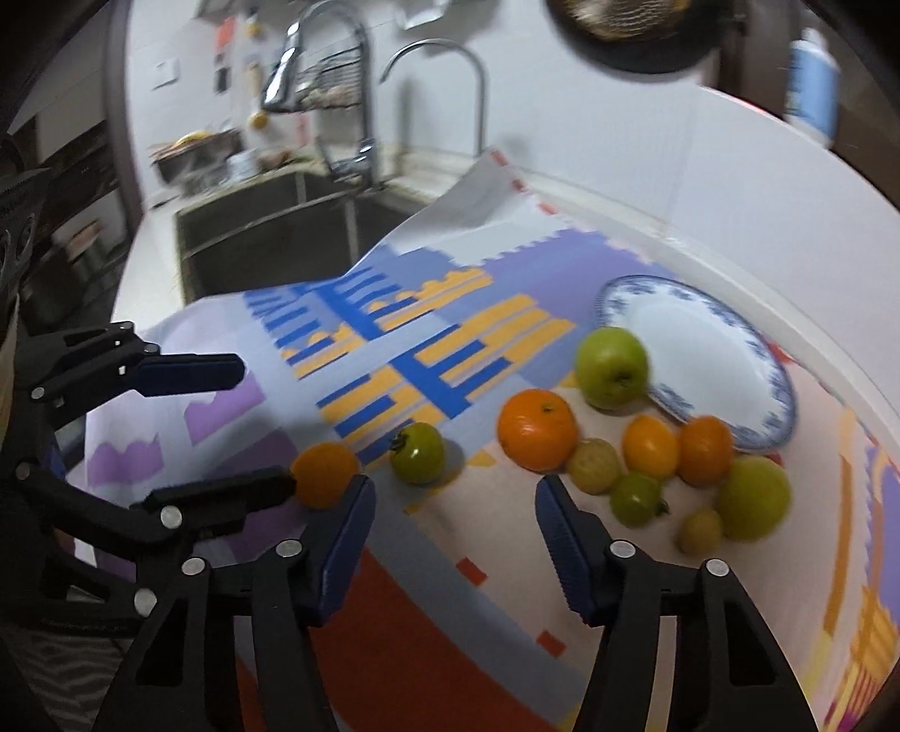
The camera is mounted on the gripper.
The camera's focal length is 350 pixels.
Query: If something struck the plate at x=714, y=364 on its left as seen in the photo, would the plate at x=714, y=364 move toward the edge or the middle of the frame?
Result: the edge
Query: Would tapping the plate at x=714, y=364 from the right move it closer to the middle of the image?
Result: yes
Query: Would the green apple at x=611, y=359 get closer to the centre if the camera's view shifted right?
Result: yes
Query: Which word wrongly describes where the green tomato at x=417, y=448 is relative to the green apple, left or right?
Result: right
